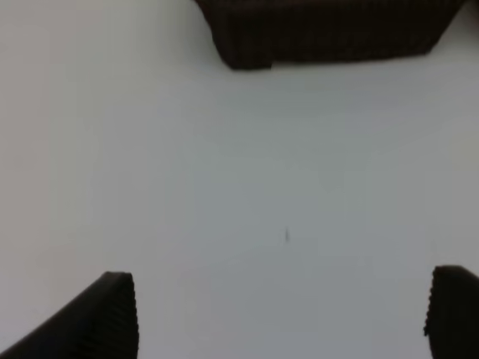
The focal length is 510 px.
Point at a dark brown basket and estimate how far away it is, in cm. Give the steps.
Location: (397, 18)
Opposite edges: (203, 13), (455, 13)
Size in the image = 455 - 203 = 252 px
Actual size ≈ 24.2 cm
Distance from the camera = focal length × actual size / size in the image = 510 × 24.2 / 252 = 49.0 cm
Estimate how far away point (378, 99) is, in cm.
51.9
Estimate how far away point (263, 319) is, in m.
0.378
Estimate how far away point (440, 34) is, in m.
0.525
